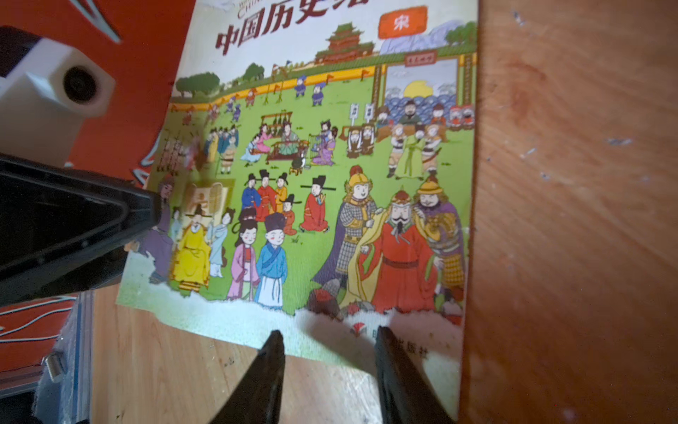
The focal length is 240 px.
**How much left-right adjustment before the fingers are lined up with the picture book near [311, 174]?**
0.3 inches left

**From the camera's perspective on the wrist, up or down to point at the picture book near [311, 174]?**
Up

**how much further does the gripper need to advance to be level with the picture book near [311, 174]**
2.2 inches

